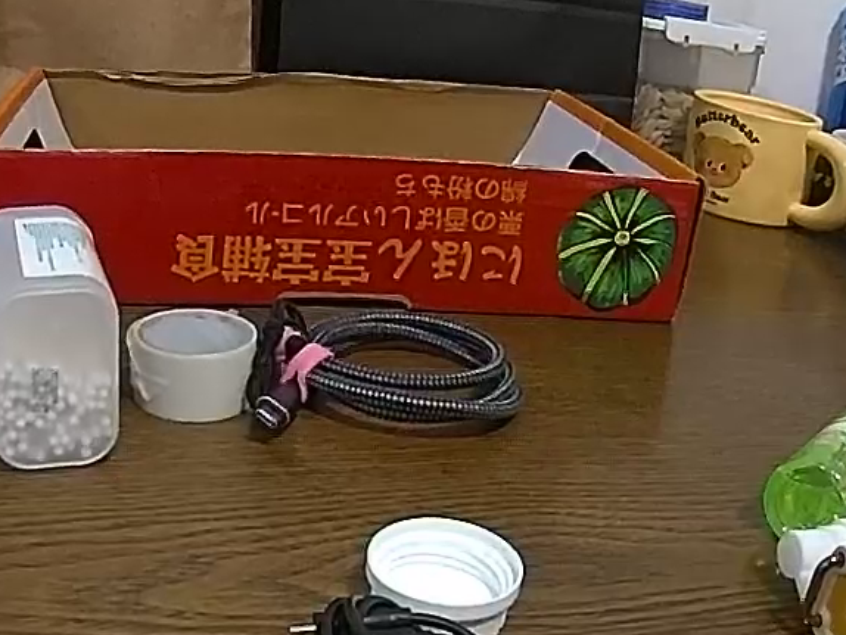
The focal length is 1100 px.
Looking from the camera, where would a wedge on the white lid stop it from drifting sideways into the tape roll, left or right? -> left
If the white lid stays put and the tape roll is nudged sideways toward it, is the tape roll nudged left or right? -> right
